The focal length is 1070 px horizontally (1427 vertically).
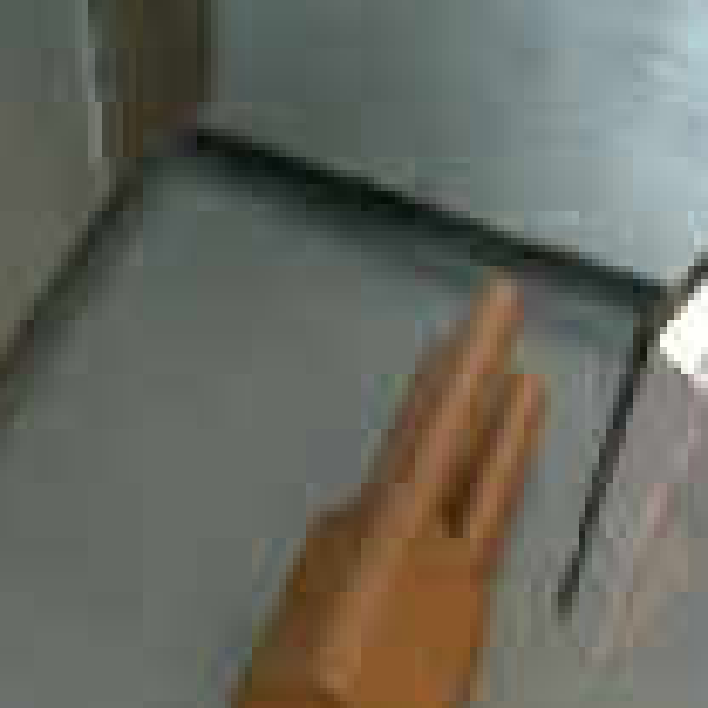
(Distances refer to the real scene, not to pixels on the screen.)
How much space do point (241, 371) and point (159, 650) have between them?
0.229 ft

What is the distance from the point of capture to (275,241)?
0.313 meters

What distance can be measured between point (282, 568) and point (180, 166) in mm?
121

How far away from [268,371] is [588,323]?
0.089 metres

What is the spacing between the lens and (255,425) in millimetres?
272

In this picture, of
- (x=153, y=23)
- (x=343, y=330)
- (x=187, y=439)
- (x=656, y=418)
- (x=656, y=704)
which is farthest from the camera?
(x=343, y=330)

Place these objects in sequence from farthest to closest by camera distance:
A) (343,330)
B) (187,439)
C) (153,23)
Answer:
(343,330) > (187,439) > (153,23)

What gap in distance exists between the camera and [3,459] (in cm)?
26.0

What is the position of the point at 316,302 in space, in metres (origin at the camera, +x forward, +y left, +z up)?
(0.299, 0.011, 0.010)

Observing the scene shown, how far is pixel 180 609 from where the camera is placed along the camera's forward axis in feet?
0.780

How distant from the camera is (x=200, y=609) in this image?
0.782 feet

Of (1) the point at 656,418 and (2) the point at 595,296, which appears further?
(2) the point at 595,296

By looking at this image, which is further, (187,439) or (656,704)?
(187,439)

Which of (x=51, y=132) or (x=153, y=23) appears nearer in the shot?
(x=153, y=23)

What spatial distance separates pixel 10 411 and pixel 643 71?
181mm

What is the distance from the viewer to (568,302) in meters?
0.306

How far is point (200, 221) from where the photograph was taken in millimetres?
316

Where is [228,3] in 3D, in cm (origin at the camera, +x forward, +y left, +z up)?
(32.7, 3.8, 7.7)

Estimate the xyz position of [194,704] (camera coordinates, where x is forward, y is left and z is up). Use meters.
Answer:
(0.224, 0.034, -0.057)

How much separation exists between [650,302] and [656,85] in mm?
43

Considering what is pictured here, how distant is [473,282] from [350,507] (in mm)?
103

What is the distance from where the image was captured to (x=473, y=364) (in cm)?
24.2

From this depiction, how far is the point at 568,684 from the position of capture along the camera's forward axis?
234mm
